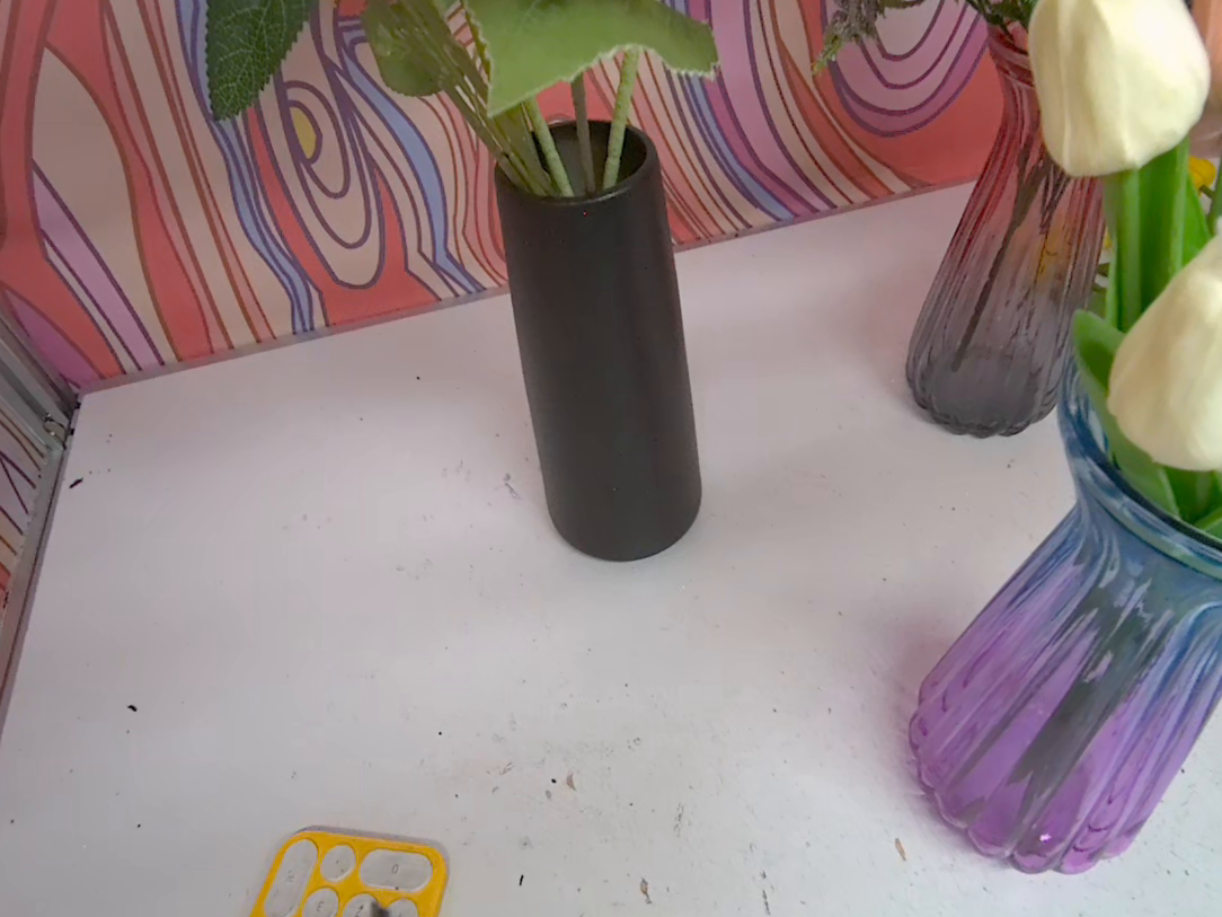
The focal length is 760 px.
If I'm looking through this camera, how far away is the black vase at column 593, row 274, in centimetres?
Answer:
The black vase at column 593, row 274 lies at roughly 32.6 centimetres from the camera.
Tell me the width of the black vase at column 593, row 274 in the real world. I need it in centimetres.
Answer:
From the image, the width of the black vase at column 593, row 274 is estimated at 7.9 centimetres.
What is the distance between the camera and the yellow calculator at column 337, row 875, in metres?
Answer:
The camera sees the yellow calculator at column 337, row 875 at a depth of 0.361 metres.
